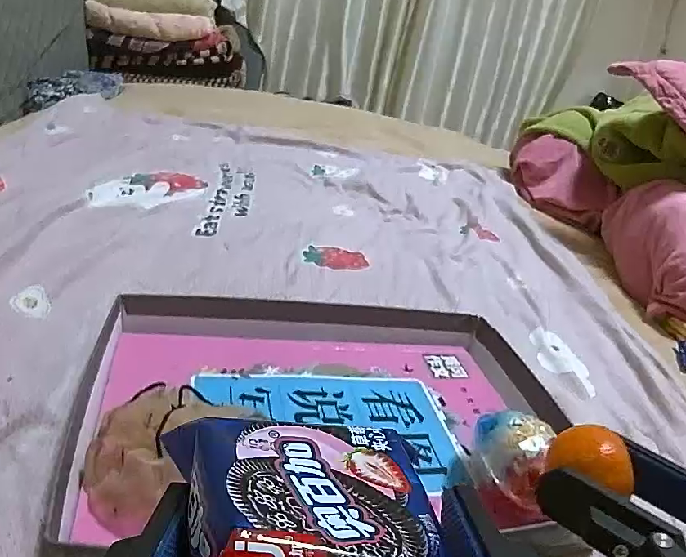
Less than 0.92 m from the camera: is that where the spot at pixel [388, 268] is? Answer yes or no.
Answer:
Yes.
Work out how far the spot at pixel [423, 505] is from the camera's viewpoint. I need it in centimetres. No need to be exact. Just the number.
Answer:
10
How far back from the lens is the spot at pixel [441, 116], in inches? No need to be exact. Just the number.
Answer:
112
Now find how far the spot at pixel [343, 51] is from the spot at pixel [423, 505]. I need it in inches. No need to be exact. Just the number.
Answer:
112
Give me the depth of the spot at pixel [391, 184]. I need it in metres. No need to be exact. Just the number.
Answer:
0.83
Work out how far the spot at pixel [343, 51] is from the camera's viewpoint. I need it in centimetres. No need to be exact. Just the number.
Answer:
261
